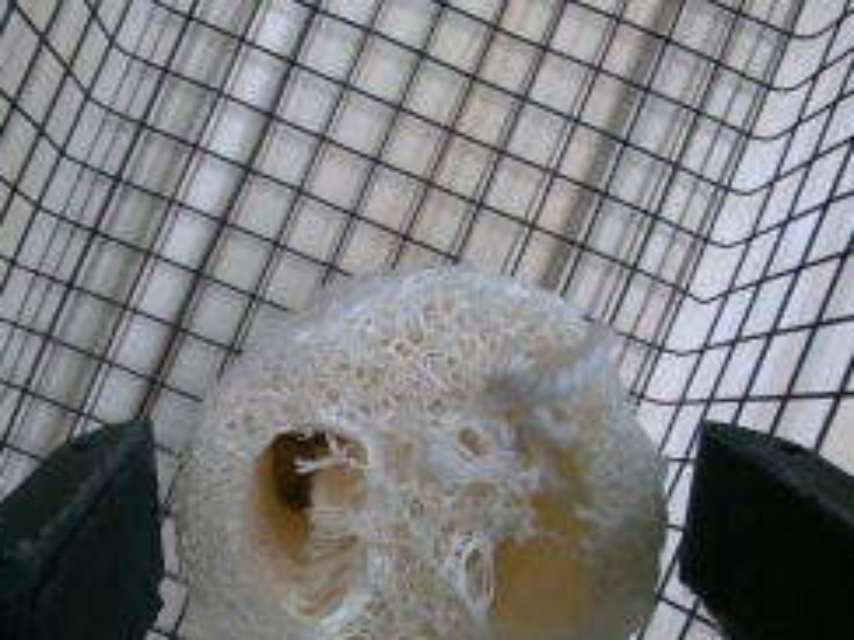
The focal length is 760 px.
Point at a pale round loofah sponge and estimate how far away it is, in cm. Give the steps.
Position in the image: (421, 505)
Endpoints: (199, 596), (627, 405)
Apparent span = sqrt((627 - 199)^2 + (596 - 405)^2) = 469 px
Physical span: about 5.6 cm
Distance from the camera = focal length * physical span / apparent span = 760 * 5.6 / 469 = 9.1 cm
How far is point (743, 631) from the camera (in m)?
0.09
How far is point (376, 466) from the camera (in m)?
0.09
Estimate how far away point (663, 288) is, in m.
0.18
